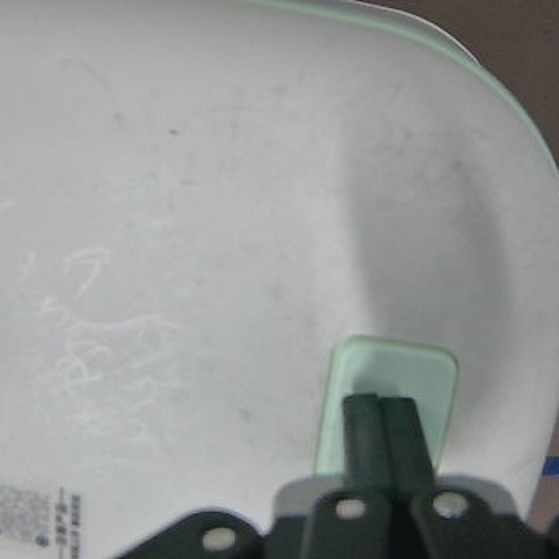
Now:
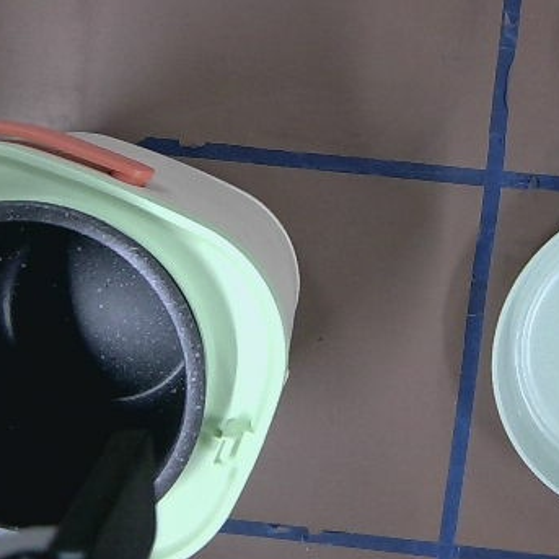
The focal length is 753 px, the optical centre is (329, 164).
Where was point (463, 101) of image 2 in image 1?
out of view
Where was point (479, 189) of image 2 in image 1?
out of view
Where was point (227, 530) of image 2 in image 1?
hidden
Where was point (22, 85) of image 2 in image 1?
out of view
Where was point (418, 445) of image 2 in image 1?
out of view
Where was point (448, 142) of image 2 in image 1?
out of view
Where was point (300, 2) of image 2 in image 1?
out of view
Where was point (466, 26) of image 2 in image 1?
out of view
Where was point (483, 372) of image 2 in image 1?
out of view
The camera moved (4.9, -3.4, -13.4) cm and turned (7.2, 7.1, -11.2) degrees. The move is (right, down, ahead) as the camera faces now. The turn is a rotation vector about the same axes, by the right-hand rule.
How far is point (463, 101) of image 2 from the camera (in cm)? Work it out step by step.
Same point in image 1: out of view, so can't triangulate
Depth ≈ 44.6 cm
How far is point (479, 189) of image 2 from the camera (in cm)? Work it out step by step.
Same point in image 1: out of view, so can't triangulate
Depth ≈ 45.1 cm
